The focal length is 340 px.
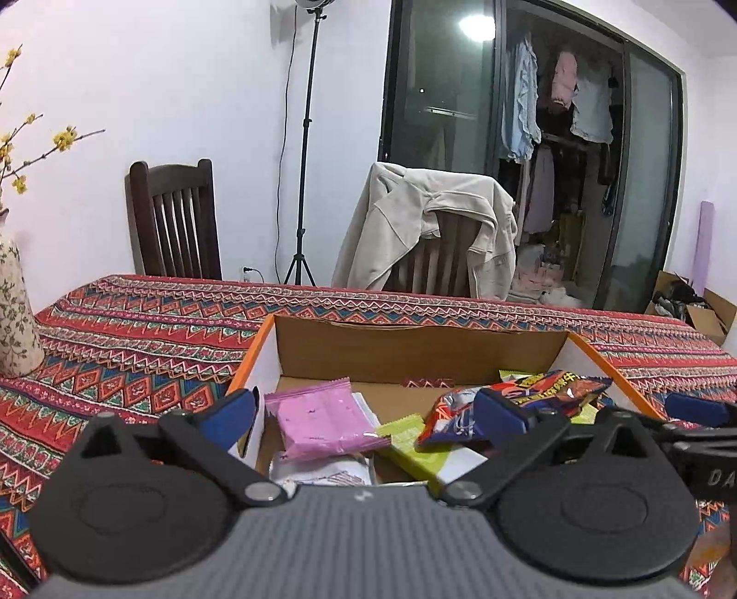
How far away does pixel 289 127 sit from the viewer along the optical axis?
149.2 cm

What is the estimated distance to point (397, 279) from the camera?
1178 mm

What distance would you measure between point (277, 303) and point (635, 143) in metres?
2.604

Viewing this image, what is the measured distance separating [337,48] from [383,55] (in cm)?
25.7

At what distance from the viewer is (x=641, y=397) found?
0.715ft

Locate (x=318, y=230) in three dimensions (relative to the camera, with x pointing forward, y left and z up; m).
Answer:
(1.757, 0.237, 0.397)

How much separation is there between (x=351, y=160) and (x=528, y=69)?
166.5 centimetres

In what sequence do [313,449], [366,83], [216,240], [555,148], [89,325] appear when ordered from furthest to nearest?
[555,148]
[366,83]
[216,240]
[89,325]
[313,449]

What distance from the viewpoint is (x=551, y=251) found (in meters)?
3.468

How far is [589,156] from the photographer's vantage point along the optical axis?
3010 mm

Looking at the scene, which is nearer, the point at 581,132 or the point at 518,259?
the point at 581,132

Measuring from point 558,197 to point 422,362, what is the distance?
3.699 m

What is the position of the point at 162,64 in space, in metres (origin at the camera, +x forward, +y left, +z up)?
(0.591, 0.507, 0.608)

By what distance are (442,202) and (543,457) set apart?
107.4 cm

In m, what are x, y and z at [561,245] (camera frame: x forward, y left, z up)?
(3.452, -2.266, 0.707)

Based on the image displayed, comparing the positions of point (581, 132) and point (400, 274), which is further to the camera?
point (581, 132)

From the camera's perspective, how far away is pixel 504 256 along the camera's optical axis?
1101 millimetres

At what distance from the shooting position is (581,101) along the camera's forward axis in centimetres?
207.6

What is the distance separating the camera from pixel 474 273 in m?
1.117

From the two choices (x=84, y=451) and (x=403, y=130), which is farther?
(x=403, y=130)

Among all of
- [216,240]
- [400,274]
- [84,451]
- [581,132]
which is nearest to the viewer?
[84,451]

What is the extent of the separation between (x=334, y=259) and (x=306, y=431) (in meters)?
1.653

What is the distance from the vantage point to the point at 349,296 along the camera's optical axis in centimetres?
56.8
